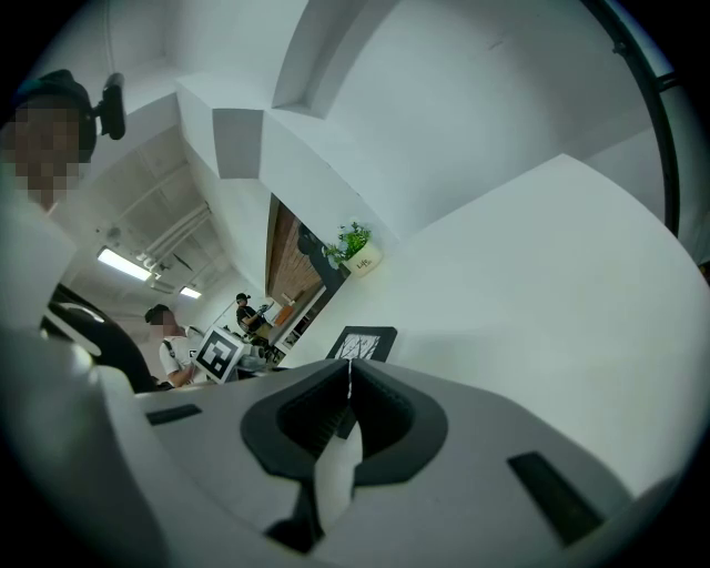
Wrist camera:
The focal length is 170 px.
Along the optical axis, the spot at pixel (429, 201) is offset behind the spot at pixel (488, 341) by 32.1 centimetres.
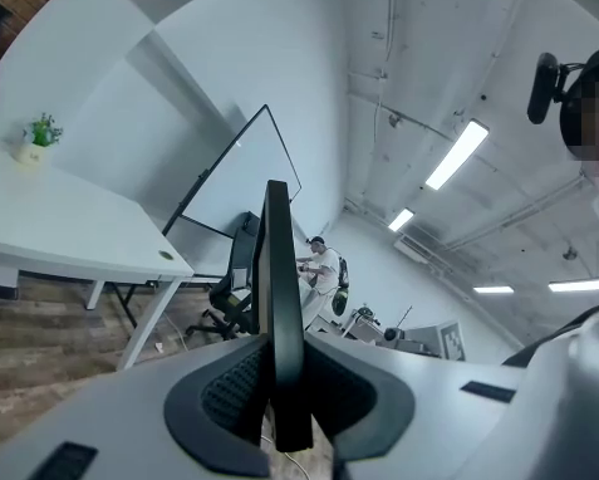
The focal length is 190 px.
Along the optical axis, the spot at pixel (350, 199) is offset behind the spot at pixel (246, 220) by 342.2 centimetres.
